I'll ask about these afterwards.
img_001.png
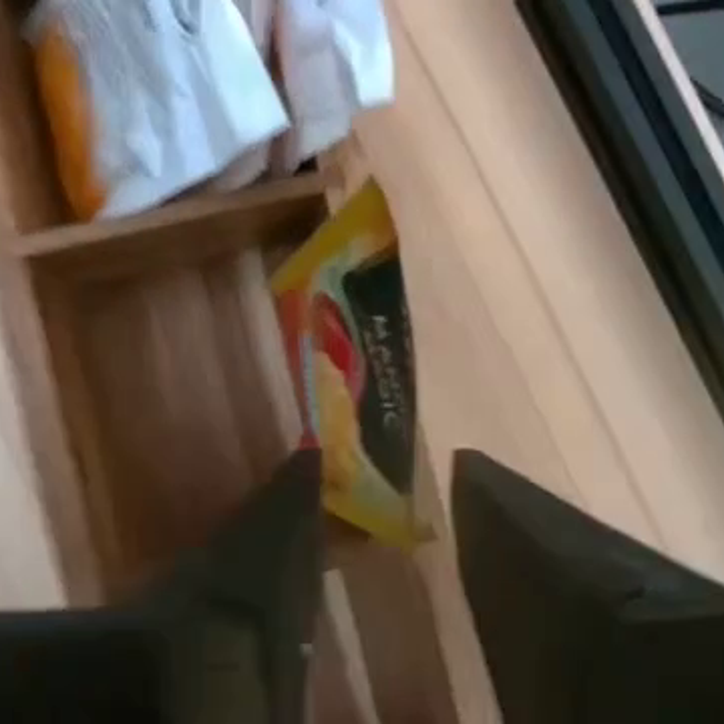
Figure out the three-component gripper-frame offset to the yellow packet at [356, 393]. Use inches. left by 0.2 inches, up by 0.3 inches, forward by 0.7 inches
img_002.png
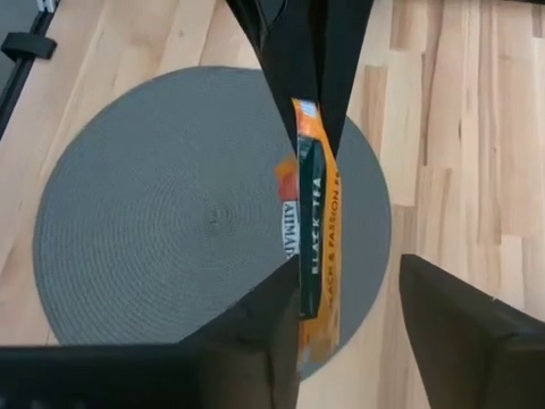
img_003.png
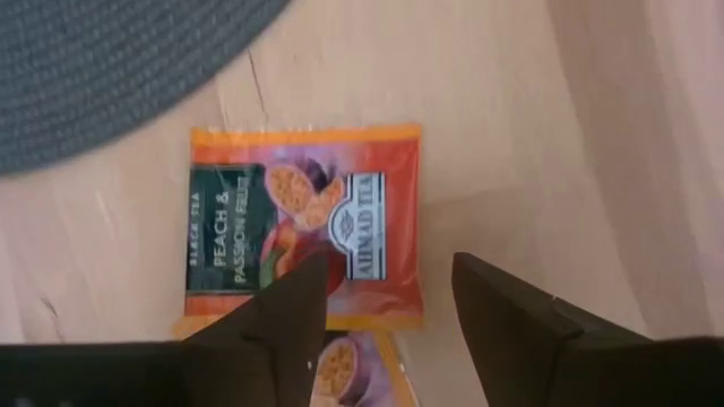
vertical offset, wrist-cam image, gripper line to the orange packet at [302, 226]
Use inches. up by 0.3 inches
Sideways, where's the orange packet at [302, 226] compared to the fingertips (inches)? left by 1.1 inches
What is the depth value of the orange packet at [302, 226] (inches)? ~4.7 inches
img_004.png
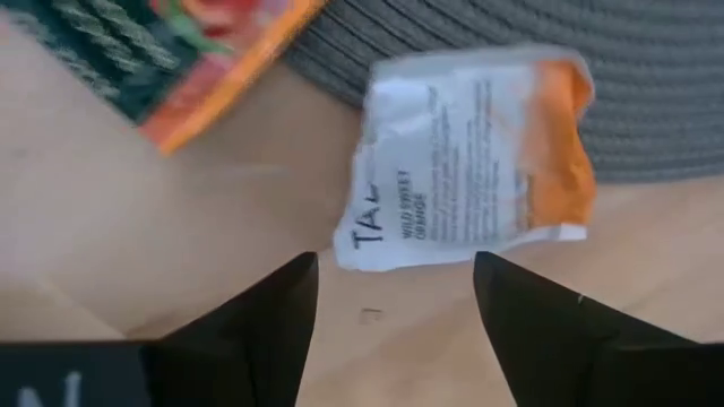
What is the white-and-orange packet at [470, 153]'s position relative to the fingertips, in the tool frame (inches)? right by 0.8 inches, up by 1.4 inches, forward by 0.2 inches
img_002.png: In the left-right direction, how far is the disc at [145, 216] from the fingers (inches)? left by 7.8 inches
